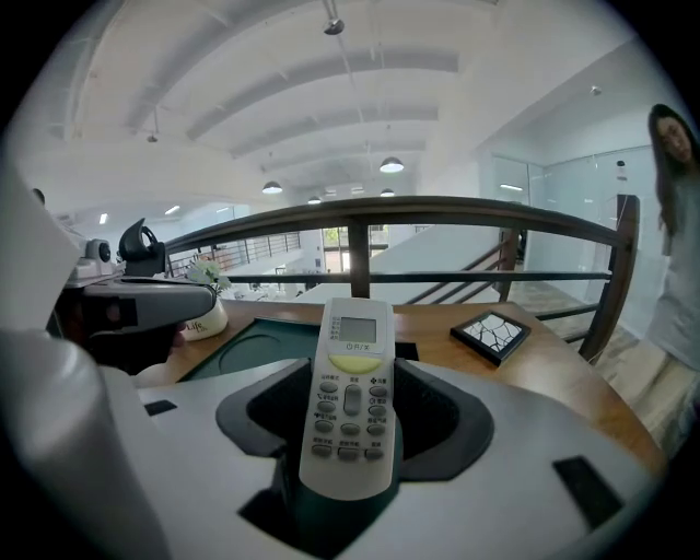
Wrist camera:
Camera distance of point [481, 311], in feet?
1.2
Where along the depth axis is point [481, 338], counting from the camera, in feet?
0.8
Between point [468, 292] and point [354, 170], which is further from where the shot was taken?
point [354, 170]
So how far away from us is point [303, 156] in this picture, in feet?
14.6
What's the spatial distance between point [354, 170] and point [481, 338], in feet?
21.6
Roughly how far is point [303, 156] from point [468, 292] in the actual scene, in feet?
18.5
